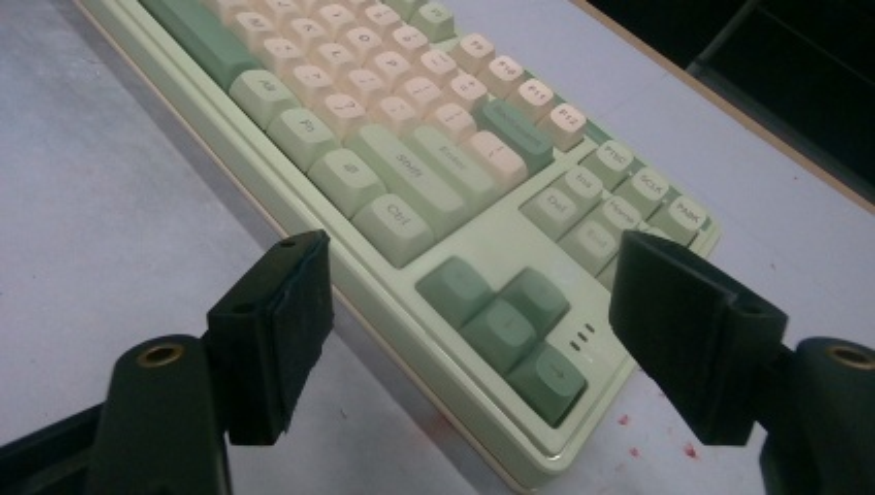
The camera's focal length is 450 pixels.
Q: Suppose the green space bar @ (217, 50) gets bumped leftward in the photo. Does that move it toward the centre? Return JSON.
A: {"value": "no"}
Q: If the left and right halves of the photo were swapped, would the green space bar @ (217, 50) end up in the right half? Return JSON.
A: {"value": "yes"}
Q: If you index the photo as a matrix with rows counted from the top, does the Ctrl key @ (386, 221) sit in an earlier row than the green space bar @ (217, 50)? Return JSON.
A: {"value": "no"}
